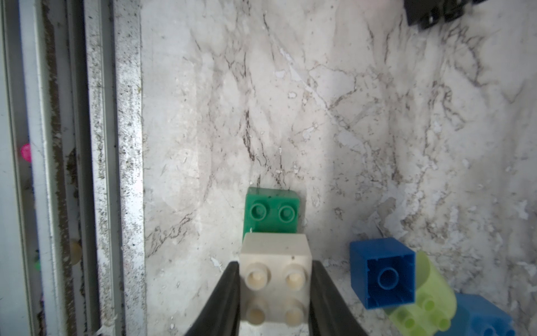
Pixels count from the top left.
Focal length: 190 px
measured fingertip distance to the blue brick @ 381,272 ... 71 mm.
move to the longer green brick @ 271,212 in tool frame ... Right: 0 mm, up: 17 mm and forward: 25 mm.
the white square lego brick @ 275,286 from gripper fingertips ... 15 mm.
